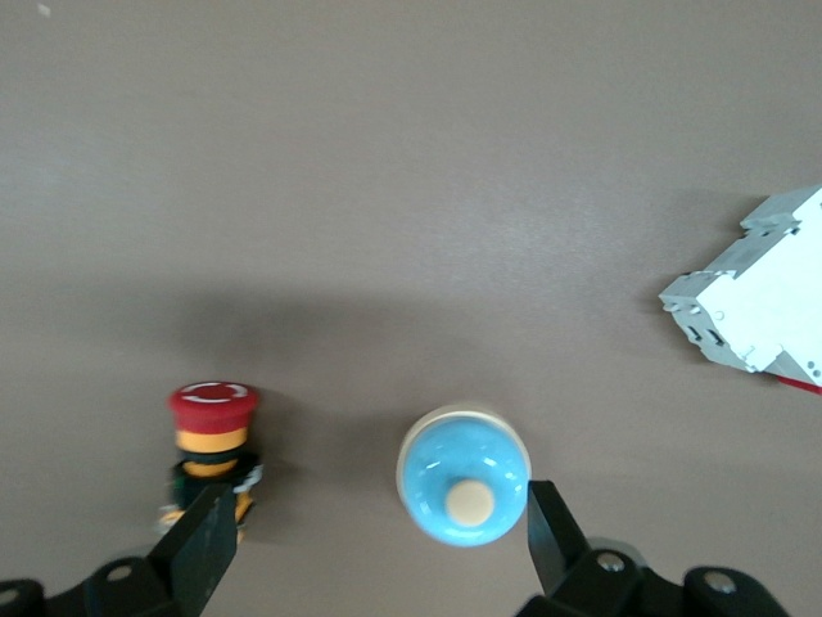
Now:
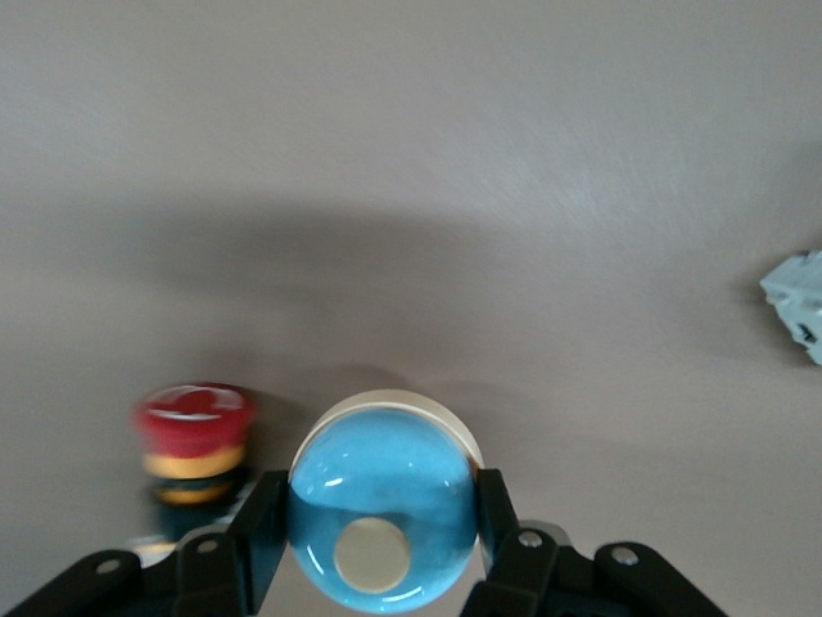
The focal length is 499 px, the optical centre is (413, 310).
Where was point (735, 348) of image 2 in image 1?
[644, 349]
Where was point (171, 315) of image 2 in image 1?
[196, 325]
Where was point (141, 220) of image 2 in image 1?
[177, 249]
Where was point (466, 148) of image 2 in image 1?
[430, 195]
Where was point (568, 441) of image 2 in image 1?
[517, 428]
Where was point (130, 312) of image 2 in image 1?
[162, 323]
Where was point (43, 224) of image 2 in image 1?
[99, 252]
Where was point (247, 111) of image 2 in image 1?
[264, 167]
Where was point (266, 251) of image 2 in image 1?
[274, 273]
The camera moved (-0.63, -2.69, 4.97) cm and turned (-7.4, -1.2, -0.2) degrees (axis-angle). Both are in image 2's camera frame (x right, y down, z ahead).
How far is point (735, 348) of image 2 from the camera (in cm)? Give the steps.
Same point in image 1: (644, 349)
Lens distortion: small
Corrected for the turn = (644, 349) rotated by (7.4, 1.2, 0.2) degrees = (656, 285)
Shift in x = 656 - 735 = -79 px
Pixels from centre = 656 - 413 = 243 px
Depth = (focal length * move right - pixels from centre * move ahead) / shift = (499 * (-0.63) - 243 * 4.97) / (-79) = (-314.37 - 1207.71) / (-79) = -1522.08 / (-79) = 19.3 cm
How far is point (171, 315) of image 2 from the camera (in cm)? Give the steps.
Same point in image 1: (196, 325)
Lens distortion: small
Corrected for the turn = (196, 325) rotated by (7.4, 1.2, 0.2) degrees = (207, 260)
Shift in y = 260 - 315 = -55 px
Pixels from centre = 260 - 310 = -50 px
Depth = (focal length * move down - pixels from centre * move ahead) / shift = (499 * (-2.69) - (-50) * 4.97) / (-55) = (-1342.31 - (-248.5)) / (-55) = -1093.81 / (-55) = 19.9 cm
